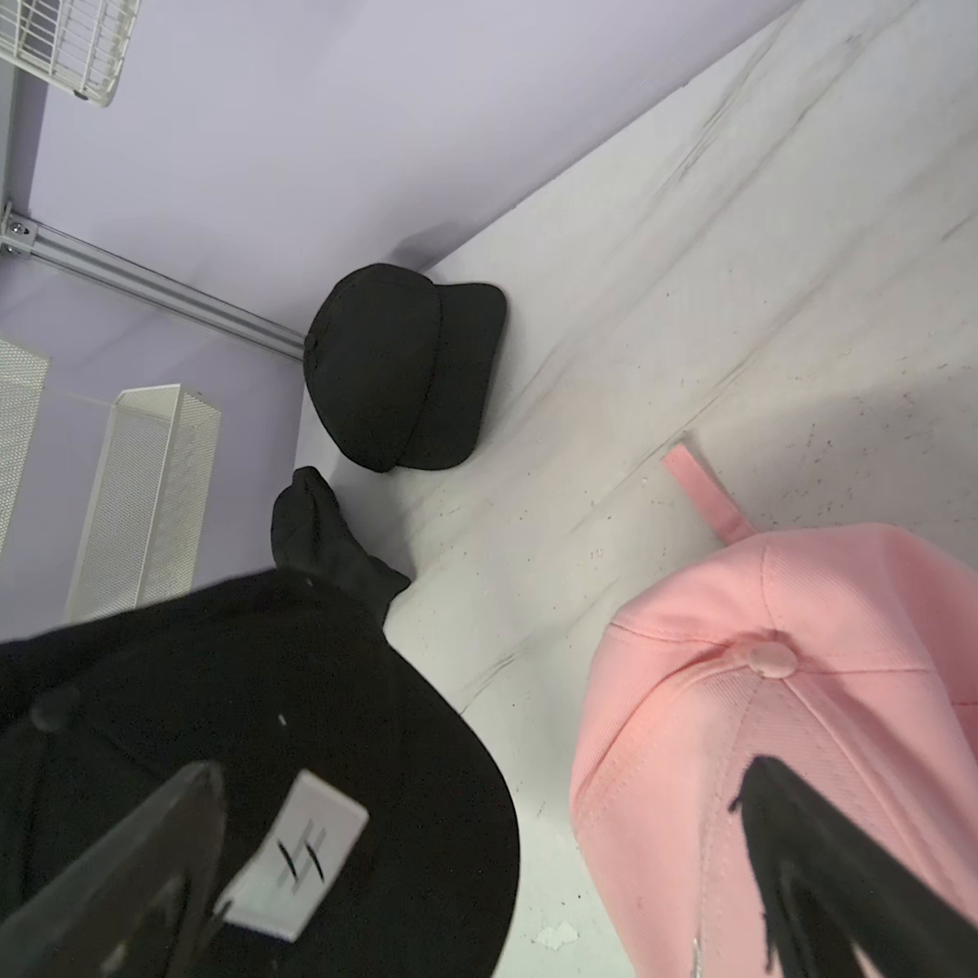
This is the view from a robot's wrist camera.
Q: Which should a helper touch first if told to work through the objects from right to left in this photo, the pink cap at x=834, y=649 or the brim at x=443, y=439?
A: The pink cap.
Q: If this image were shown on a transparent display and viewed from its back, is the brim to the right or left of the pink cap at x=834, y=649?
A: Right.
Q: Would an on-camera flash light the brim less strongly than the pink cap at x=834, y=649?
A: Yes.
